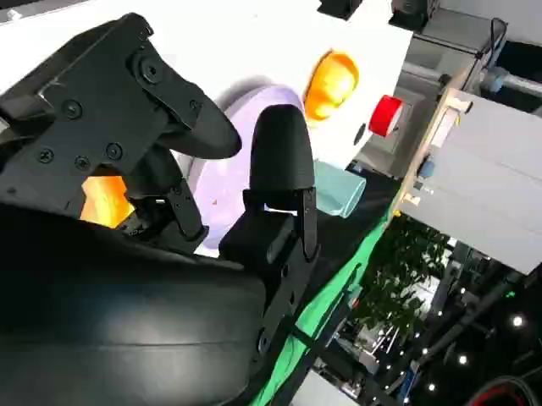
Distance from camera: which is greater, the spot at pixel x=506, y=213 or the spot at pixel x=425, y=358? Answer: the spot at pixel x=425, y=358
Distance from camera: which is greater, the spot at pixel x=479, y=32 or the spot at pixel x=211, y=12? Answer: the spot at pixel x=479, y=32
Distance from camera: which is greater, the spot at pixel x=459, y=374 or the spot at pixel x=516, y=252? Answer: the spot at pixel x=459, y=374
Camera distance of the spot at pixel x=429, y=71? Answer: 203 centimeters
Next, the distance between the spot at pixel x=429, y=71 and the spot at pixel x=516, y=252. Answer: 145 centimeters
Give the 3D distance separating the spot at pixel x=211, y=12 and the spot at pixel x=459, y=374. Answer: 553 centimeters
